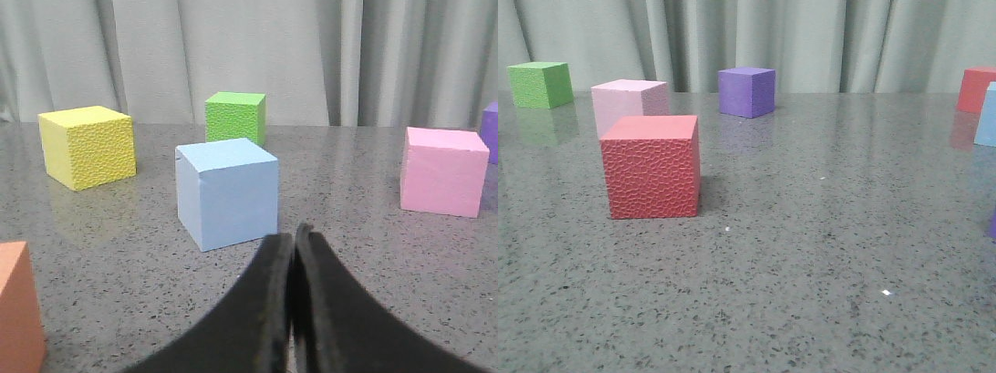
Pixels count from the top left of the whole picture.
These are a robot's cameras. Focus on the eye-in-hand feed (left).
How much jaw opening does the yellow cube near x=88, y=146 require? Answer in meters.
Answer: 0.085 m
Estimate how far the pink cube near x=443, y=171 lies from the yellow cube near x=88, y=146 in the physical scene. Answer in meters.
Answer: 0.308 m
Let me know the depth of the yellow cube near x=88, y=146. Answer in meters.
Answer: 0.401 m
